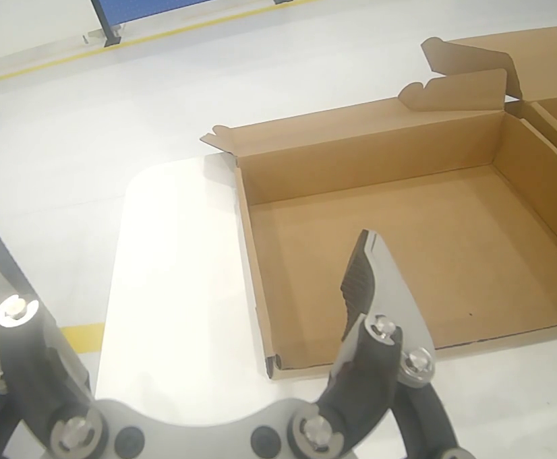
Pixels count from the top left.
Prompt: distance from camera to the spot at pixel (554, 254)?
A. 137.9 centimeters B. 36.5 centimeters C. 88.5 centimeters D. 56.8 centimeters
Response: B.

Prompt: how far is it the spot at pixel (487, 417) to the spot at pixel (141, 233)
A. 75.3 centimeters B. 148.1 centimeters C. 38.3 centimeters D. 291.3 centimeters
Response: C.

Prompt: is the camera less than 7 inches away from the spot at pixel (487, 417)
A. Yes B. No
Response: B.

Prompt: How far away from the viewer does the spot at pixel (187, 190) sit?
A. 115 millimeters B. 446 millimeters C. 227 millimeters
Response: B.

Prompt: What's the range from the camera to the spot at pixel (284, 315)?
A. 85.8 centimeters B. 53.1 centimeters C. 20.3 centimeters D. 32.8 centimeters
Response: D.

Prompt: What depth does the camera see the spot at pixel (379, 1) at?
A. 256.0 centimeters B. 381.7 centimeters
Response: A.

